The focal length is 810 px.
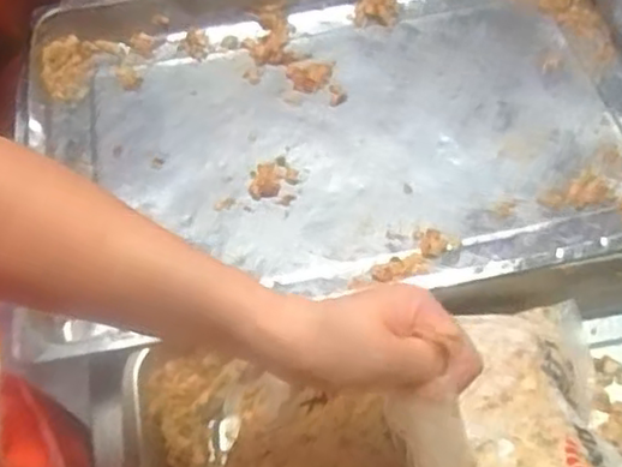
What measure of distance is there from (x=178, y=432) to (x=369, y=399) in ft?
0.512

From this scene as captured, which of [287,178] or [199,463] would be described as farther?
[287,178]

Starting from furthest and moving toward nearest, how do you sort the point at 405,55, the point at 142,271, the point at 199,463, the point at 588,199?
the point at 405,55 > the point at 588,199 > the point at 199,463 > the point at 142,271

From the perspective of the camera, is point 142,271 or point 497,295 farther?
point 497,295

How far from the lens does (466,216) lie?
0.692 meters

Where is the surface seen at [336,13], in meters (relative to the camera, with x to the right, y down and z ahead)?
(0.028, -0.238, 0.853)

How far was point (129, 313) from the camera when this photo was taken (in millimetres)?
429

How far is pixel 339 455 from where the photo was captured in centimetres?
50.1

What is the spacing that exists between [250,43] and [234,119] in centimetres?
10.7

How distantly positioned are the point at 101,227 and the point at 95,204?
0.013 meters

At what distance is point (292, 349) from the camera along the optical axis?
413 mm

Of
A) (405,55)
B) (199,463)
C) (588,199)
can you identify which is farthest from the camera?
(405,55)

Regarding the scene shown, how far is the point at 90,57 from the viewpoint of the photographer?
2.684 ft

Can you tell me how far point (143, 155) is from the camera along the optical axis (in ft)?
2.440

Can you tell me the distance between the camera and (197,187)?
28.81 inches

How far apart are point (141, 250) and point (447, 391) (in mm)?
173

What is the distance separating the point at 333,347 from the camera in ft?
1.339

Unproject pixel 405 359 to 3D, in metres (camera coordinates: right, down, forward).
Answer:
(0.046, 0.061, 0.407)

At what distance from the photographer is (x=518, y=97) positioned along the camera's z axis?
2.545 feet

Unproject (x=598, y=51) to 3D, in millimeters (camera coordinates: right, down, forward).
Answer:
(290, -185, 799)

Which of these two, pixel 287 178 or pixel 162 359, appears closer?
pixel 162 359

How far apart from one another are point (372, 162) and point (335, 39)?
7.01 inches

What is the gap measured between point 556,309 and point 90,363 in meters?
0.354
